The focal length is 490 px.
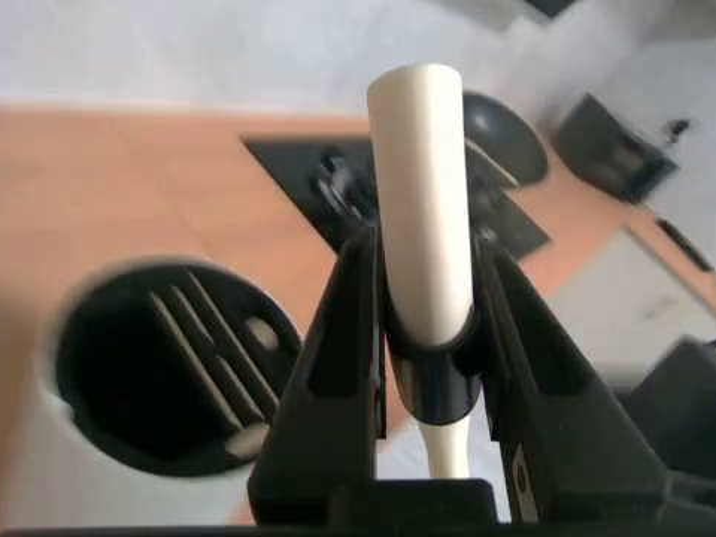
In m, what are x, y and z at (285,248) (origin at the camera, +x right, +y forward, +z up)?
(-0.099, 0.687, 0.028)

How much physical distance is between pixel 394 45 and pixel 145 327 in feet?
2.861

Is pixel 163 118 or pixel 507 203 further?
pixel 507 203

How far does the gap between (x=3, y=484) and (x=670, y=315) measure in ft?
5.799

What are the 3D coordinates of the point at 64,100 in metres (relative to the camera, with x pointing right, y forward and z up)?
(-0.375, 0.649, 0.216)

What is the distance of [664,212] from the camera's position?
187.5 centimetres

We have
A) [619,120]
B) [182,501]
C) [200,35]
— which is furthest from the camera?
[619,120]

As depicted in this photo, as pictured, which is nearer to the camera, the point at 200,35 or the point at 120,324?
the point at 120,324

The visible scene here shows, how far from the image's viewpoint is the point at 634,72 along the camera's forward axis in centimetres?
185.5

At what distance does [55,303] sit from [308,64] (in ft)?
2.004

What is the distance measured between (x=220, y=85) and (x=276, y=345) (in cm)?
63.0

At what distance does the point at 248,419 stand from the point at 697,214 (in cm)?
210.5

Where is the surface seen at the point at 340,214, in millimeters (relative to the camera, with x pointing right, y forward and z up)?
(-27, 814, 90)

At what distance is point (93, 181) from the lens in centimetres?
58.1

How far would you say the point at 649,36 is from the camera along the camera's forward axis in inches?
71.03

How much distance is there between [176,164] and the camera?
0.688m

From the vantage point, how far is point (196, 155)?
0.725 metres

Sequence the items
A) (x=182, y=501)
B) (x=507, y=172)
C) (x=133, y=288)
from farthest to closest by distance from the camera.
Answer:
(x=507, y=172) > (x=133, y=288) > (x=182, y=501)

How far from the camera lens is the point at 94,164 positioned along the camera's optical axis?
1.974ft

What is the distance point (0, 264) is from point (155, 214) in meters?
0.177

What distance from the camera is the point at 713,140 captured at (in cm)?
174.1

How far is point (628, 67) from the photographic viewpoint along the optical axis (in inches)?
73.32
